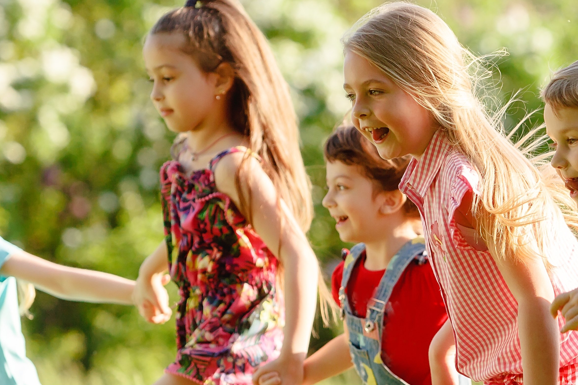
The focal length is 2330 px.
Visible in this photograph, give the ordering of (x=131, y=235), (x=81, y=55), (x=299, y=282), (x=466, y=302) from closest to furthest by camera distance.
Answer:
(x=466, y=302)
(x=299, y=282)
(x=131, y=235)
(x=81, y=55)

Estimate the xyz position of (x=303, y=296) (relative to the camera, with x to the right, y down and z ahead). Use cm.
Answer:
(4, 29, 641)

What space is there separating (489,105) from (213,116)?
4.14 ft

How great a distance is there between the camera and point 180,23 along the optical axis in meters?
7.14

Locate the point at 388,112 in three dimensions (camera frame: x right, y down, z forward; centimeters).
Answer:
(23, -19, 552)

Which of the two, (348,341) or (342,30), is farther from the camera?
(342,30)

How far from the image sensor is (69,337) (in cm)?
1863

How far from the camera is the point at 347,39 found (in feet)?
18.6

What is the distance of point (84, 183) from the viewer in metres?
19.2

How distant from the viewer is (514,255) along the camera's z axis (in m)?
4.99

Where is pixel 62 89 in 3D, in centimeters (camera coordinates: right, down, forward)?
(-185, -84, 1925)

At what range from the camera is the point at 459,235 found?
5.27 meters

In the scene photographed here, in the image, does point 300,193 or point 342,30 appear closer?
point 300,193

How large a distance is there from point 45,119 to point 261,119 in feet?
39.2

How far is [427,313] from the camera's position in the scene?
621cm

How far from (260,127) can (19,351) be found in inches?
39.8

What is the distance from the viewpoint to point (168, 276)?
24.7ft

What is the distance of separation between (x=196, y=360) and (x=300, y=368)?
472mm

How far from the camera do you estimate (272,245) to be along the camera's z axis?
6674 millimetres

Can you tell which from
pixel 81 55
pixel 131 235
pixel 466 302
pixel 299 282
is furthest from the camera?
pixel 81 55

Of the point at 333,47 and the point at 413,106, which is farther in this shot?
the point at 333,47

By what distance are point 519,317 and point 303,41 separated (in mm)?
14885

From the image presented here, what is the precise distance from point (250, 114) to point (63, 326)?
11888 millimetres
